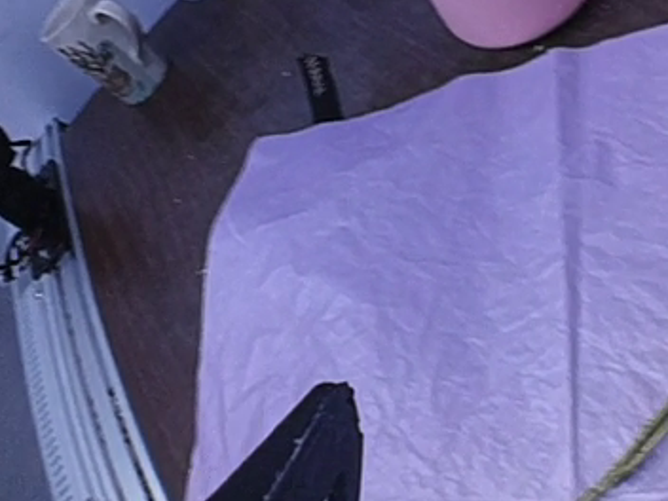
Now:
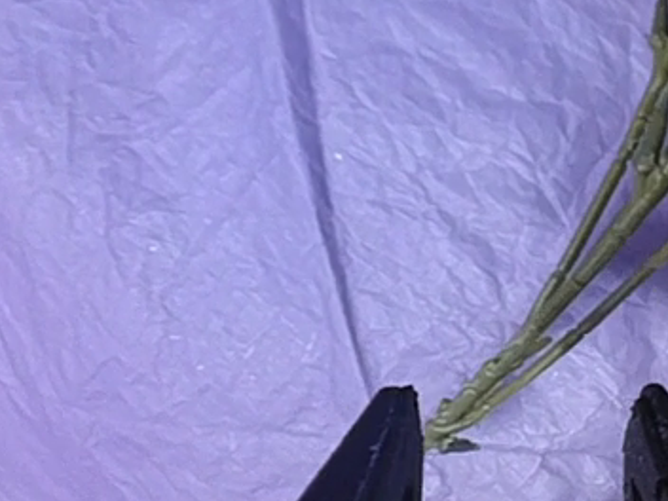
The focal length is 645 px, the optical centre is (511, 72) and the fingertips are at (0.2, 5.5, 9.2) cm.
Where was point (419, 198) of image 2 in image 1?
[621, 364]
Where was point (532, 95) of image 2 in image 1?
out of view
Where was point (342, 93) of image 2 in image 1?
[592, 318]
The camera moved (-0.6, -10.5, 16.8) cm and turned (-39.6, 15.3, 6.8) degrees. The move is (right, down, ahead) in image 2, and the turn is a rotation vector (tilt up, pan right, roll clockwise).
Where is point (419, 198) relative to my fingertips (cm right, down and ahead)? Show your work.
Same point in image 1: (621, 364)
Lens distortion: too large to triangulate
Estimated depth ~ 14.1 cm
Right of the camera = (x - centre x) * depth / focal length = (419 - 511) * 14.1 / 645 = -2.0 cm
Down from the camera = (y - centre y) * depth / focal length = (198 - 72) * 14.1 / 645 = 2.8 cm
From the fingertips = (right, down, depth) - fingertips = (-2.0, 2.8, 14.1) - (0.2, 5.5, 9.2) = (-2.2, -2.7, 4.9) cm
Between the fingers? no
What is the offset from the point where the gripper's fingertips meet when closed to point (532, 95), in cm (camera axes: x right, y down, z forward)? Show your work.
Same point in image 1: out of view, so can't triangulate
Estimated depth ~ 13.5 cm
Right of the camera = (x - centre x) * depth / focal length = (532 - 511) * 13.5 / 645 = 0.4 cm
Down from the camera = (y - centre y) * depth / focal length = (95 - 72) * 13.5 / 645 = 0.5 cm
From the fingertips = (right, down, depth) - fingertips = (0.4, 0.5, 13.5) - (0.2, 5.5, 9.2) = (0.2, -5.0, 4.3) cm
Between the fingers? no
